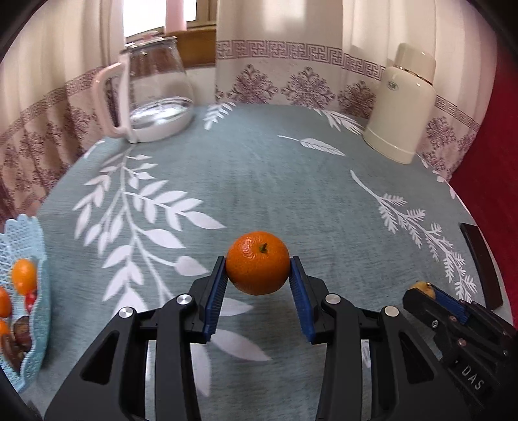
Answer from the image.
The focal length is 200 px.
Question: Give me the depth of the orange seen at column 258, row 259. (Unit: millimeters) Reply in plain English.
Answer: Along the camera's viewing axis, the orange seen at column 258, row 259 is 105 millimeters out.

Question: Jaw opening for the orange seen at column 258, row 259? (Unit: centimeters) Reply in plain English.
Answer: For the orange seen at column 258, row 259, the width is 3.7 centimeters.

